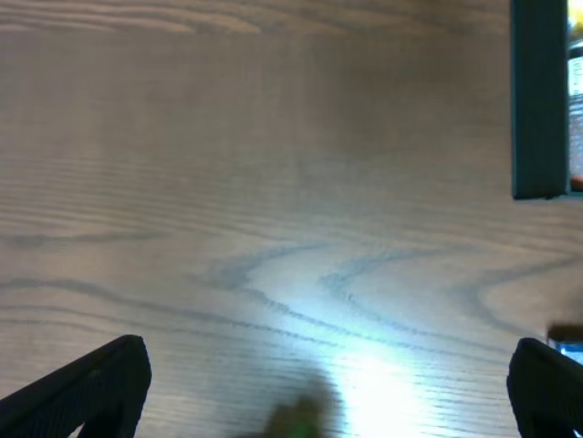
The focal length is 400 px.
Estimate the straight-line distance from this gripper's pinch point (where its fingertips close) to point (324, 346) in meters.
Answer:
0.263

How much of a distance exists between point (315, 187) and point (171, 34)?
188mm

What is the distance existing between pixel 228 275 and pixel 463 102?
0.251 metres

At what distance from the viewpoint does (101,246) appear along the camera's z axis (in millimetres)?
377

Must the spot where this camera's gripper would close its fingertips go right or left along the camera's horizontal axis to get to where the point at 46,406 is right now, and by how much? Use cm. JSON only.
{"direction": "left", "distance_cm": 4.7}

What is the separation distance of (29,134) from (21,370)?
22.4cm

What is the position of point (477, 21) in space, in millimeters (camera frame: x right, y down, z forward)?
(156, -165, 315)

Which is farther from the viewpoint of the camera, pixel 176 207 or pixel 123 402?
pixel 176 207

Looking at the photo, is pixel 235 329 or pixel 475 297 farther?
pixel 235 329

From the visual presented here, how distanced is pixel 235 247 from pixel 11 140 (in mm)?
236

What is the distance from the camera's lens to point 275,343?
35.3 centimetres

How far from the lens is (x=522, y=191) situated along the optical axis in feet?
1.007

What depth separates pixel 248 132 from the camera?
351 millimetres

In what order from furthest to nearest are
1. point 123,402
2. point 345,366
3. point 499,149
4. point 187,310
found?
1. point 187,310
2. point 345,366
3. point 499,149
4. point 123,402

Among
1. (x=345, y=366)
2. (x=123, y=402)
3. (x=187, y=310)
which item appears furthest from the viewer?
(x=187, y=310)

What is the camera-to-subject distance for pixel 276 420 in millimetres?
355

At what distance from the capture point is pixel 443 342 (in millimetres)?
328

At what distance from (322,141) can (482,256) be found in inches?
6.59

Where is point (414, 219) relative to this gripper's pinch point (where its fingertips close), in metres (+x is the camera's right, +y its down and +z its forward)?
(0.098, -0.033, 0.234)

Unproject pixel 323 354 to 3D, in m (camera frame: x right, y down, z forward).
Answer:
(0.029, 0.119, 0.346)

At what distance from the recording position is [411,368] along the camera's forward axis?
1.094 feet

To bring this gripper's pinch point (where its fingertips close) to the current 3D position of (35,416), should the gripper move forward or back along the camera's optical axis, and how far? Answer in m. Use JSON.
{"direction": "back", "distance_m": 0.029}

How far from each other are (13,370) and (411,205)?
40.4 cm

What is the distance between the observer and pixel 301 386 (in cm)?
35.0

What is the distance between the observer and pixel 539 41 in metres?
0.275

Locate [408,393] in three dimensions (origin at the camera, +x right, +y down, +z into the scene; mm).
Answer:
(102, 152, 335)

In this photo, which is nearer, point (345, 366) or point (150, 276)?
point (345, 366)
